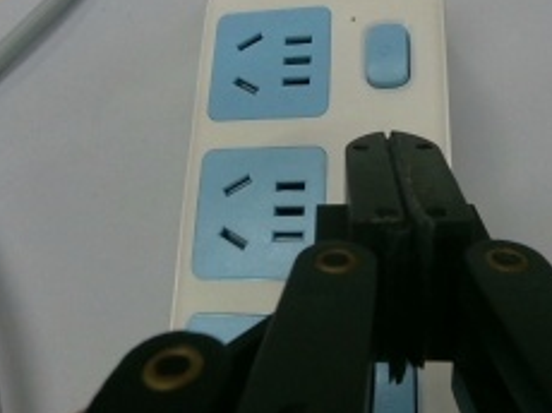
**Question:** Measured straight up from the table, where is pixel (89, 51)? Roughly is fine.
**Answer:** 0 millimeters

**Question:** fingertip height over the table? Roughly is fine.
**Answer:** 48 millimeters

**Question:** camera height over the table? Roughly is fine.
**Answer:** 157 millimeters

